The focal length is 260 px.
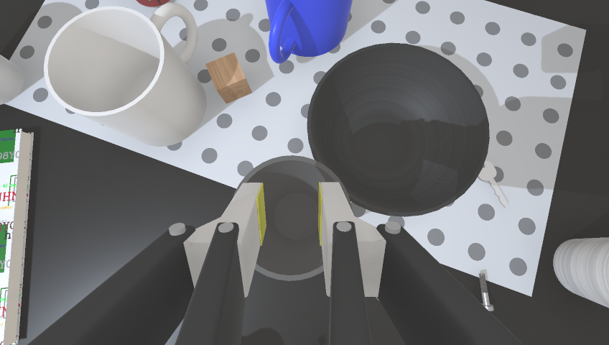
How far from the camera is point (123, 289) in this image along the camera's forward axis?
6.0cm

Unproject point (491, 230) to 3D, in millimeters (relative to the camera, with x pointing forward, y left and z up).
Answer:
(249, -180, -56)

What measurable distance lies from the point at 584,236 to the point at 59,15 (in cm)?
59.7

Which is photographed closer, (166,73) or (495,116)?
(166,73)

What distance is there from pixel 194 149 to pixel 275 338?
0.648 feet

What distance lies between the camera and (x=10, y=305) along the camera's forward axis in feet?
0.774

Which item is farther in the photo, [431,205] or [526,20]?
[526,20]

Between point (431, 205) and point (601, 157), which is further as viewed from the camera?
point (601, 157)

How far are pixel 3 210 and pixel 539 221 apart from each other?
1.680 ft

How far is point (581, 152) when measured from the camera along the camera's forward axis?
262mm

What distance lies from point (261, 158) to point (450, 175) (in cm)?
17.7

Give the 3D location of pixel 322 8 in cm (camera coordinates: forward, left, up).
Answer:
(21.9, -1.5, 13.8)

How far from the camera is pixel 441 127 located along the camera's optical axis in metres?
0.248

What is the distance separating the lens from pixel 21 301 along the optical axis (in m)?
0.244

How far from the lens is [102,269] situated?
248 millimetres

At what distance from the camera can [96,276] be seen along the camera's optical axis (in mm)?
247

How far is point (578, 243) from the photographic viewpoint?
0.758ft
